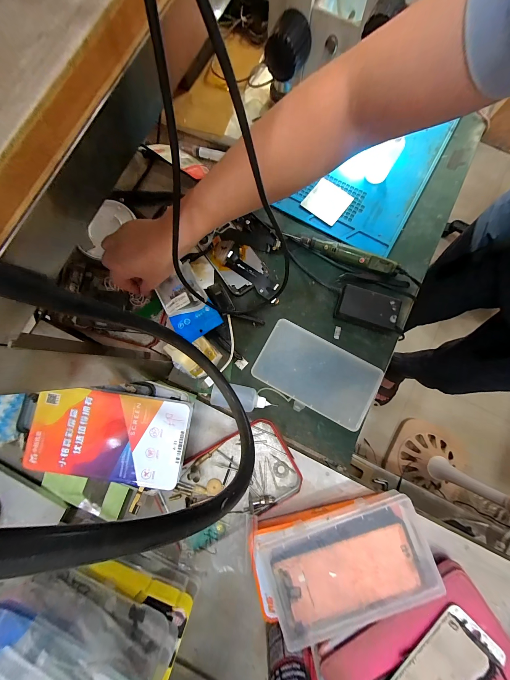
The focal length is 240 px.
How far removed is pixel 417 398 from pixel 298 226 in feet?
3.54

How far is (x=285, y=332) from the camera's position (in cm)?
36.3

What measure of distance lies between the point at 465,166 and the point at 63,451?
0.73m

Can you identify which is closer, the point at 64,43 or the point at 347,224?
the point at 64,43

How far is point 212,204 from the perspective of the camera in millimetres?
258

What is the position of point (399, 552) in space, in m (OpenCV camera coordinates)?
(0.166, 0.244, 0.274)

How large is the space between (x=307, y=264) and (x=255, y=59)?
15.05 inches

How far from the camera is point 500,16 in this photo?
5.40 inches

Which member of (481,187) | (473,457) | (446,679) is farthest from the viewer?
(481,187)

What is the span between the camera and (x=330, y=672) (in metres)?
0.28

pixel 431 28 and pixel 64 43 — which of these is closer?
pixel 64 43

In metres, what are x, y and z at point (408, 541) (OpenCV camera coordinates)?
(0.177, 0.233, 0.276)

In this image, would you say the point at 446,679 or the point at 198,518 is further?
the point at 446,679

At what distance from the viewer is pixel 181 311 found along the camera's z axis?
0.36 m

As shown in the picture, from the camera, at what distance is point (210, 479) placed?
32.4 cm

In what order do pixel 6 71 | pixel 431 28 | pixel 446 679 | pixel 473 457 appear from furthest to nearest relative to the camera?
pixel 473 457
pixel 446 679
pixel 431 28
pixel 6 71

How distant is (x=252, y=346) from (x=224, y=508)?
0.25 meters

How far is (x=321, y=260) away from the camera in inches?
15.39

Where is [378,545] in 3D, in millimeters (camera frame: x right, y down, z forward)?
(143, 238, 277)

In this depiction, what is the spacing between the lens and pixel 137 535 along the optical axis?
0.330ft

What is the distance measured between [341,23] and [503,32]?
0.23 meters

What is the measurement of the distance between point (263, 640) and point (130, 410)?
329 millimetres

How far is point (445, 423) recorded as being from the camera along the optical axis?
105.3 cm
